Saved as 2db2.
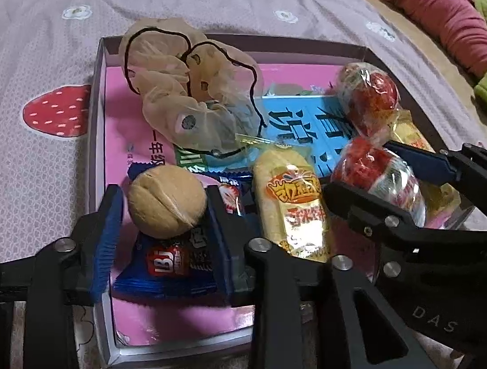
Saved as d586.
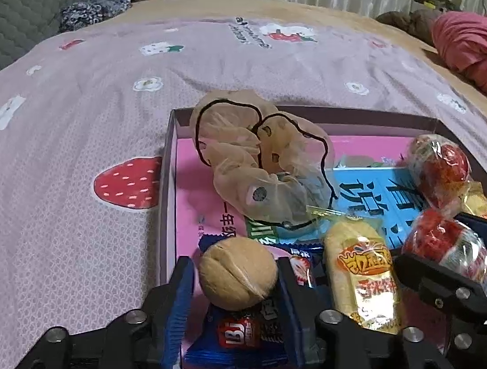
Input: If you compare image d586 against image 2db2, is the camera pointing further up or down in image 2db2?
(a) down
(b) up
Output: a
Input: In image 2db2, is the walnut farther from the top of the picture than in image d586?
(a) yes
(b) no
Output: b
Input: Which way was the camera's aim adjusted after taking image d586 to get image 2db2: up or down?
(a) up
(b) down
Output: b
